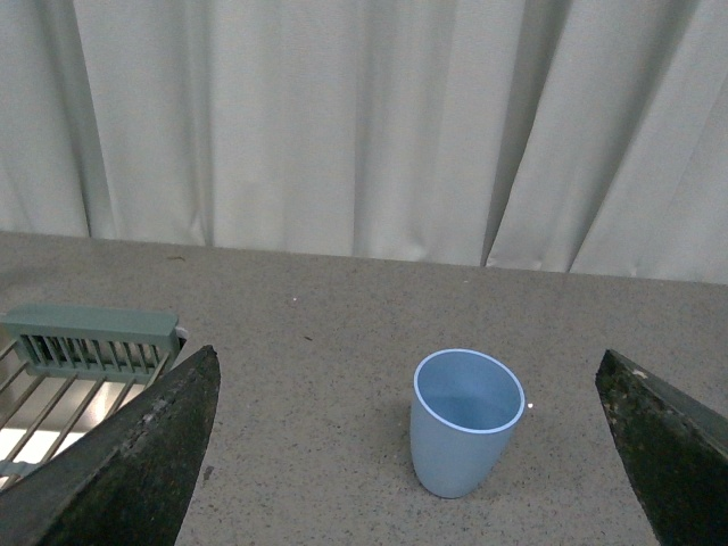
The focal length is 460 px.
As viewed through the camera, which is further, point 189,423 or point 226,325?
point 226,325

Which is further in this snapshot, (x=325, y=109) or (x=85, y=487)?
(x=325, y=109)

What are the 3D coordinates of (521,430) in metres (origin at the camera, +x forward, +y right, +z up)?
(0.426, 0.149, -0.142)

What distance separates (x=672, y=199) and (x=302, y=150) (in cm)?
49.2

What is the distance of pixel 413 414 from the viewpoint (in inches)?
13.10

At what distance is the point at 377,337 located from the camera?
51.8cm

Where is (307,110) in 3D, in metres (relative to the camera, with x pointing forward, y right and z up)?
(0.541, -0.066, 0.202)

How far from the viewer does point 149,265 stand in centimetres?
61.3

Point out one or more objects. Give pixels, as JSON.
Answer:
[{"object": "green-framed wire rack", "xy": [79, 352]}]

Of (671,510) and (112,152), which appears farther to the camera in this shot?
(112,152)

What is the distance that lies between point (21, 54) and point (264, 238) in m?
0.351

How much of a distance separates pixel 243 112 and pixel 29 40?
25.5cm

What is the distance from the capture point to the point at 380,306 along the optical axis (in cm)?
56.8

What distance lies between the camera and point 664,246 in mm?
640

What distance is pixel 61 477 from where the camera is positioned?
6.3 cm

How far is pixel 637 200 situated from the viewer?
1.922 feet

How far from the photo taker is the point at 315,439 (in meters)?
0.400

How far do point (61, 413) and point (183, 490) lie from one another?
46.2cm
